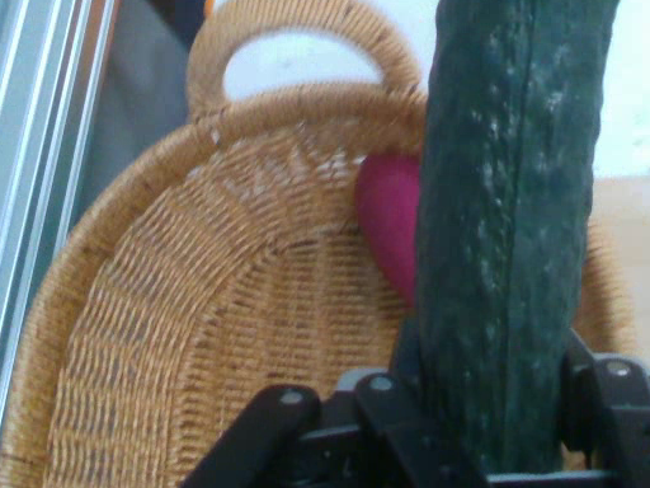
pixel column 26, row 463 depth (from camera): 33.9 centimeters.
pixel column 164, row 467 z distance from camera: 38.0 centimeters.
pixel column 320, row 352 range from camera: 38.2 centimeters.
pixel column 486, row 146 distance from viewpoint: 13.6 centimeters.
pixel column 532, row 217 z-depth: 13.7 centimeters.
